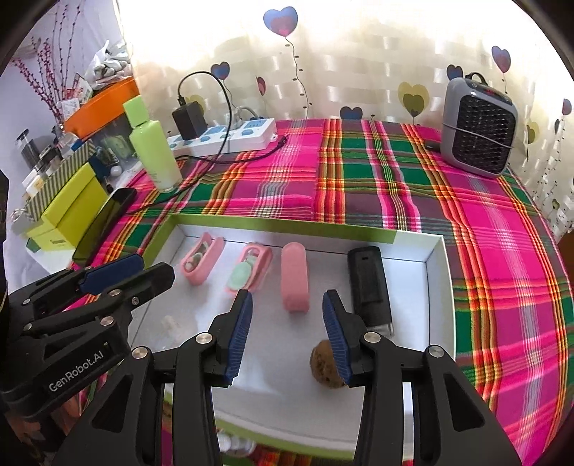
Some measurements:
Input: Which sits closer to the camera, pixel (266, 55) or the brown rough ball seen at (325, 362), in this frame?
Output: brown rough ball seen at (325, 362)
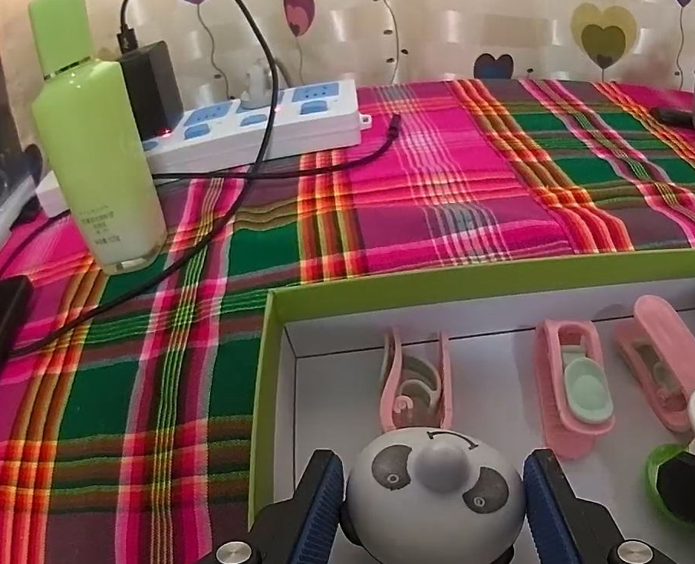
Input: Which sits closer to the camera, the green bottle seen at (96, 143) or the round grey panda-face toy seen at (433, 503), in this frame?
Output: round grey panda-face toy
